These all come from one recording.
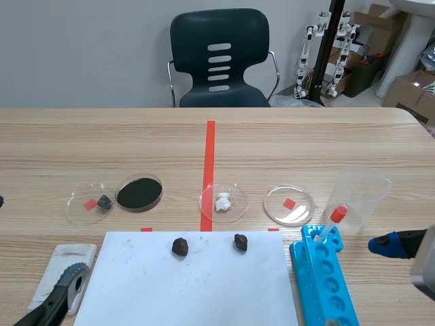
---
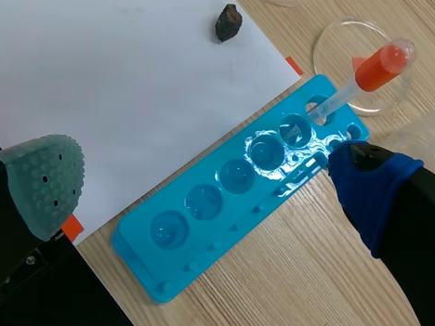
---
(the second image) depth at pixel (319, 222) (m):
0.28
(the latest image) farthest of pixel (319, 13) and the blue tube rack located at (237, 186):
pixel (319, 13)
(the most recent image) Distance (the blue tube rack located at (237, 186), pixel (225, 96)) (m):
0.08
